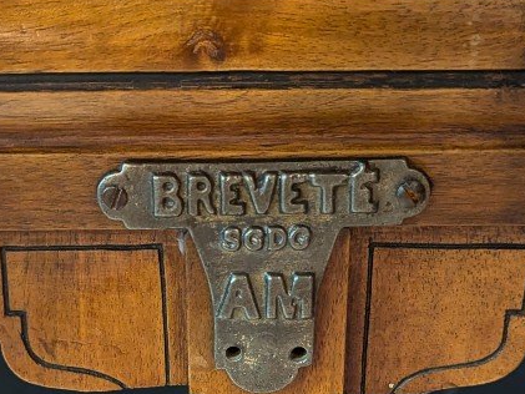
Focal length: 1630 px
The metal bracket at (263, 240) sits 0.451 m from the camera.
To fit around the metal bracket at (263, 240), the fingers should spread 0.085 m.
